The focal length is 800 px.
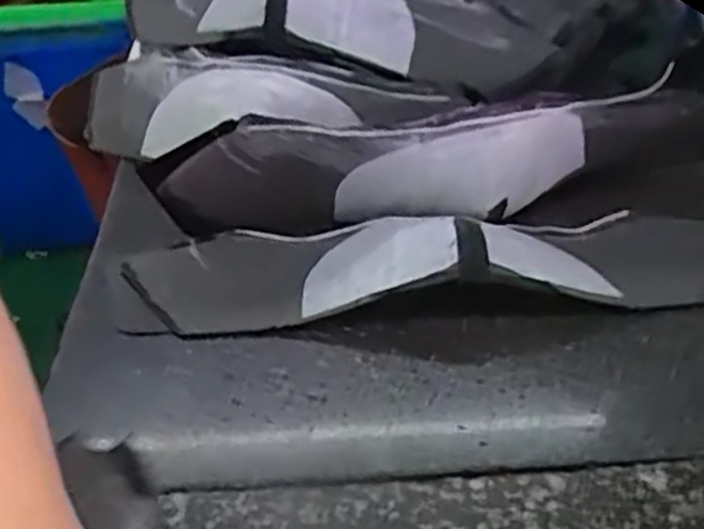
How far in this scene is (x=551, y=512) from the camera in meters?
0.282

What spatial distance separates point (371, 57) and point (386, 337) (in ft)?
0.585

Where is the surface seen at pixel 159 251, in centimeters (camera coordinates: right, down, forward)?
(-9.8, -0.7, 41.1)

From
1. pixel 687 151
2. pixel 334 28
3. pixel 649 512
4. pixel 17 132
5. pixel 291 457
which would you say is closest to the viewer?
pixel 649 512

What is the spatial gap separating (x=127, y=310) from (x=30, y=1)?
1300mm

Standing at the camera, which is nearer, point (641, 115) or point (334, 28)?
point (641, 115)

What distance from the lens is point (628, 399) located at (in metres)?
0.325

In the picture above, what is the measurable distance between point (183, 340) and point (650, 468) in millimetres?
204

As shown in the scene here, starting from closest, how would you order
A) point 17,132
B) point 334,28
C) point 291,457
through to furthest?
1. point 291,457
2. point 334,28
3. point 17,132

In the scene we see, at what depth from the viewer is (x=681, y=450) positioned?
0.303 meters

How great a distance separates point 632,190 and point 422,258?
15.2cm

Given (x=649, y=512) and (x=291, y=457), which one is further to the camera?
(x=291, y=457)

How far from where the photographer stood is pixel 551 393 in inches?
13.10

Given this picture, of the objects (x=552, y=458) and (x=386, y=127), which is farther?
(x=386, y=127)

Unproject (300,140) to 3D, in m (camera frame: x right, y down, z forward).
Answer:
(-0.025, -0.060, 0.392)

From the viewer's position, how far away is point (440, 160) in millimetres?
394

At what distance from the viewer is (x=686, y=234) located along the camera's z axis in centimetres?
40.6

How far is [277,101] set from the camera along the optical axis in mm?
461

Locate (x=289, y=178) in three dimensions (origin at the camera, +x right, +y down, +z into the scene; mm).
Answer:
(-32, -44, 411)

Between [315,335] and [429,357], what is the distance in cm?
5.3

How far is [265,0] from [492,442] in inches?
12.62

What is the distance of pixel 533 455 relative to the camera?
30.4 cm

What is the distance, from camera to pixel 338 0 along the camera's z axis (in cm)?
46.5
